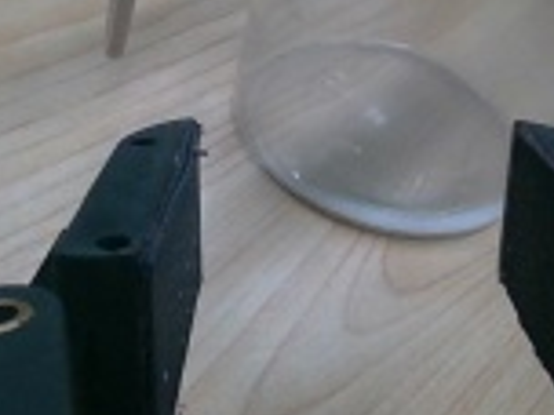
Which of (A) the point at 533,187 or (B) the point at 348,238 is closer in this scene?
(A) the point at 533,187

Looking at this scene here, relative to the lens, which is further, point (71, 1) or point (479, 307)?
point (71, 1)

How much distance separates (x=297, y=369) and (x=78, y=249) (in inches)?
3.36

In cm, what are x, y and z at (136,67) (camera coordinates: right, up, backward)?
(-3.6, 3.6, -20.3)

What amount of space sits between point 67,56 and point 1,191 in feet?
0.16

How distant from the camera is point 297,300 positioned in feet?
0.53

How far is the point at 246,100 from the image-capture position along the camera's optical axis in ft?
0.61

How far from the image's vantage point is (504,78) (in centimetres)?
15.0

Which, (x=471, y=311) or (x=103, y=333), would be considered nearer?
(x=103, y=333)

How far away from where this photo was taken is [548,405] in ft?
0.52

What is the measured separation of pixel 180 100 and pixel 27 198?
49 millimetres

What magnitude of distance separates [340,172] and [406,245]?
0.076 feet

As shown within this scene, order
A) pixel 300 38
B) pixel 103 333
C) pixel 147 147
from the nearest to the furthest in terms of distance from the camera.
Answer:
1. pixel 103 333
2. pixel 147 147
3. pixel 300 38

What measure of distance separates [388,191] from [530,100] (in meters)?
0.04

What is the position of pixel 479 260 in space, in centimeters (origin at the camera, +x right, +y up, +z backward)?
(4.6, -1.2, -18.0)

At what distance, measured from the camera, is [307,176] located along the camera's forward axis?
0.18 metres

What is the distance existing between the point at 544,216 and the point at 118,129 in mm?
118

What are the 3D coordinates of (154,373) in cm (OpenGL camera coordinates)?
(-1.2, -1.6, -7.7)

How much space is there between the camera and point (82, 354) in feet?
0.25

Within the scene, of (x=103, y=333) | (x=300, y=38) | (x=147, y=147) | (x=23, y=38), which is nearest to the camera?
(x=103, y=333)

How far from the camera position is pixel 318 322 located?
16.0 centimetres

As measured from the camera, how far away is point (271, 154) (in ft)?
0.59

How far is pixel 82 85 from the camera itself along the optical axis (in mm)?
194
